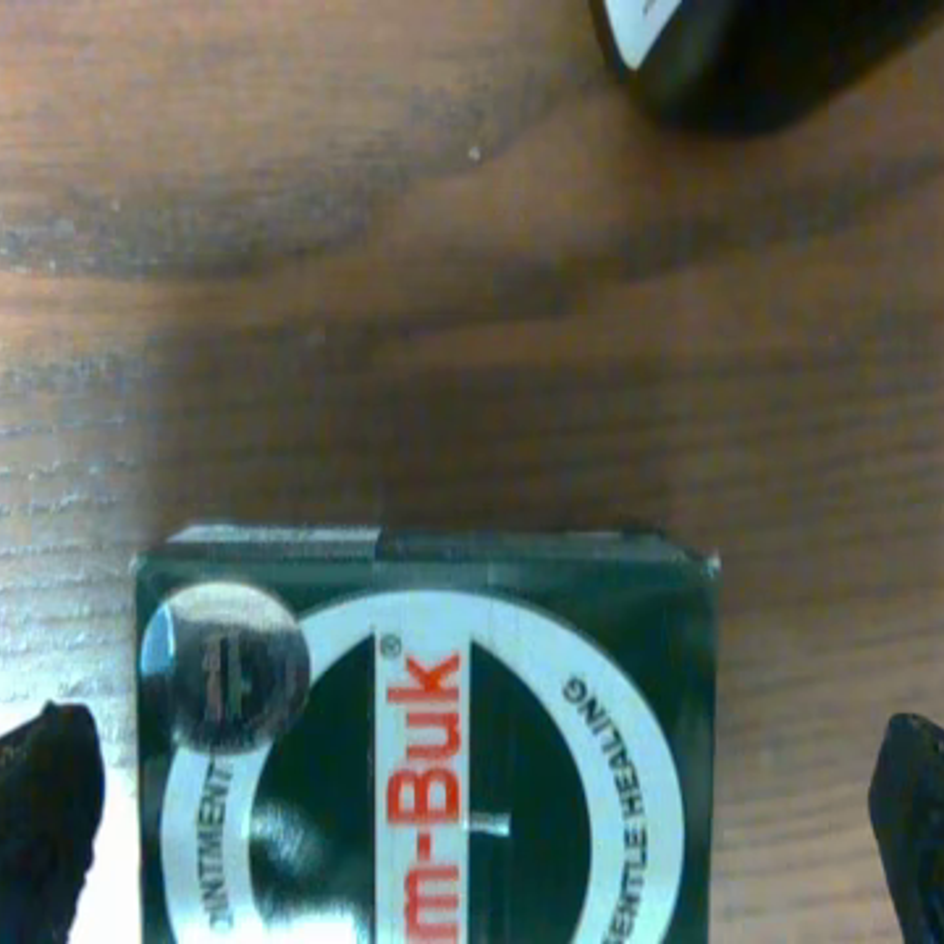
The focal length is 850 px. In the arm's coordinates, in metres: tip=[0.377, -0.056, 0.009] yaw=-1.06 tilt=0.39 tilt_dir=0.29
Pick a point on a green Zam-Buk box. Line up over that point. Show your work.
Green Zam-Buk box: pixel (473, 801)
Where the gripper would land: (483, 780)
Gap right in the image: about -0.001 m
Gap up in the image: about 0.000 m
Image right, in the arm's axes = (cos(yaw), sin(yaw)) = (cos(-1.06), sin(-1.06)) = (0.489, -0.872)
Image up, in the arm's axes = (-sin(yaw), cos(yaw)) = (0.872, 0.489)
Move = gap right * image right + gap up * image up = -0.001 * (0.489, -0.872) + 0.000 * (0.872, 0.489) = (0.000, 0.001) m
New position = tip + move = (0.377, -0.056) + (0.000, 0.001) = (0.377, -0.055) m
Length of the move = sqrt(0.000^2 + 0.001^2) = 0.001 m
Lined up to begin with (within 0.02 m)? 0.001 < 0.02, so yes
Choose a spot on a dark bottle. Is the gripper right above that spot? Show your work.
Dark bottle: pixel (730, 66)
Where the gripper would land: (483, 780)
Gap right in the image: about 0.034 m
Gap up in the image: about 0.087 m
Image right, in the arm's axes = (cos(yaw), sin(yaw)) = (cos(-1.06), sin(-1.06)) = (0.489, -0.872)
Image up, in the arm's axes = (-sin(yaw), cos(yaw)) = (0.872, 0.489)
Move = gap right * image right + gap up * image up = 0.034 * (0.489, -0.872) + 0.087 * (0.872, 0.489) = (0.092, 0.013) m
New position = tip + move = (0.377, -0.056) + (0.092, 0.013) = (0.469, -0.043) m
Length of the move = sqrt(0.092^2 + 0.013^2) = 0.093 m
Lined up (within 0.02 m)? 0.093 >= 0.02, so no
